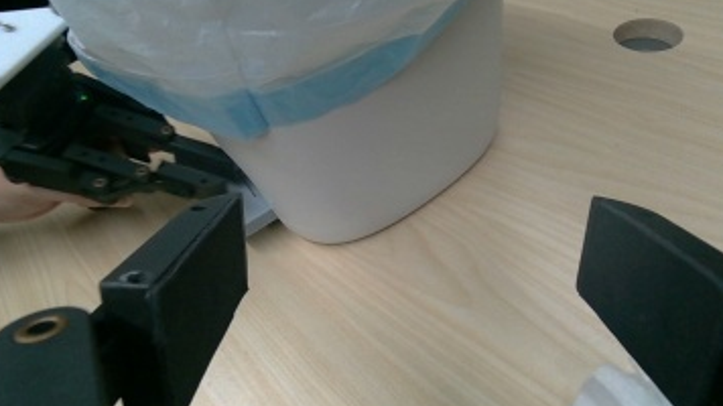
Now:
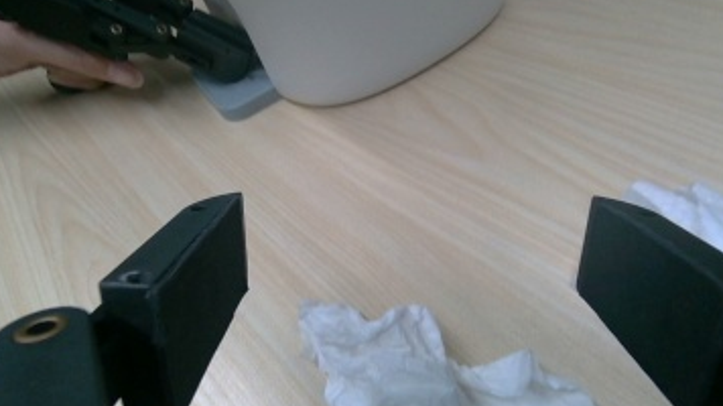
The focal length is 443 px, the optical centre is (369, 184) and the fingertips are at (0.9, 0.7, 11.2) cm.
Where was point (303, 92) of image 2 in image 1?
[313, 230]
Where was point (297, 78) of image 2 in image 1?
[306, 223]
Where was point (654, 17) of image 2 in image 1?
[637, 150]
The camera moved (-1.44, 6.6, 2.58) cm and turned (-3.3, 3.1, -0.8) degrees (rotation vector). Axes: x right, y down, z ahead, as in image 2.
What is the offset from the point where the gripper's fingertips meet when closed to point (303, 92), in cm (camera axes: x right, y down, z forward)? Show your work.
Same point in image 1: (313, 230)
Lens distortion: small
Without the rotation = (313, 230) rotated by (3.3, -3.1, 0.8) degrees = (288, 204)
Disparity in y = 204 - 92 = 112 px
Pixels from centre = 204 - 184 = 20 px
Depth = (focal length * move down - pixels from centre * move ahead) / disparity = (443 * 6.6 - 20 * 2.58) / 112 = (2923.8 - 51.6) / 112 = 2872.2 / 112 = 25.6 cm
Right of the camera = (x - centre x) * depth / focal length = (303 - 369) * 25.6 / 443 = -3.8 cm
Down from the camera = (y - centre y) * depth / focal length = (92 - 184) * 25.6 / 443 = -5.3 cm
Offset = (right, down, depth) - fingertips = (-3.8, -5.3, 25.6) - (0.9, 0.7, 11.2) = (-4.7, -6.0, 14.4) cm
Between the fingers? no
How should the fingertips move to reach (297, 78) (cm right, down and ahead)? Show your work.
Same point in image 1: (306, 223)
Lens distortion: small
Without the rotation = (306, 223) rotated by (3.3, -3.1, 0.8) degrees = (281, 197)
Disparity in y = 197 - 78 = 119 px
Pixels from centre = 197 - 184 = 13 px
Depth = (focal length * move down - pixels from centre * move ahead) / disparity = (443 * 6.6 - 13 * 2.58) / 119 = (2923.8 - 33.54) / 119 = 2890.26 / 119 = 24.3 cm
Right of the camera = (x - centre x) * depth / focal length = (297 - 369) * 24.3 / 443 = -3.9 cm
Down from the camera = (y - centre y) * depth / focal length = (78 - 184) * 24.3 / 443 = -5.8 cm
Offset = (right, down, depth) - fingertips = (-3.9, -5.8, 24.3) - (0.9, 0.7, 11.2) = (-4.8, -6.5, 13.1) cm
Between the fingers? no
